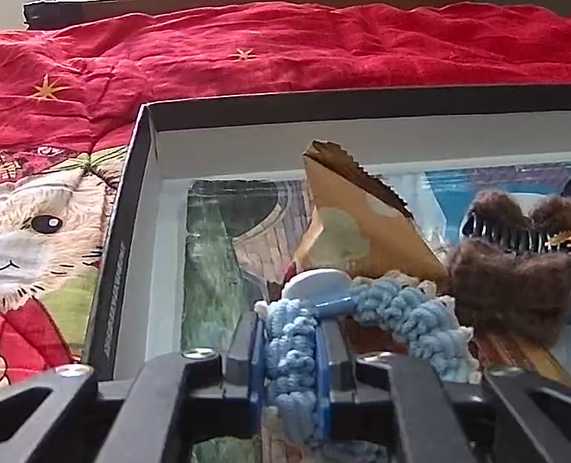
### Give the depth of the light blue crocheted scrunchie seen at <397, 309> relative to the camera.
About 155 millimeters

### what depth is the black shallow box seen at <130, 191> at
About 207 millimeters

### Guess how far the spot at <542, 74> is from the lens.
About 370 millimeters

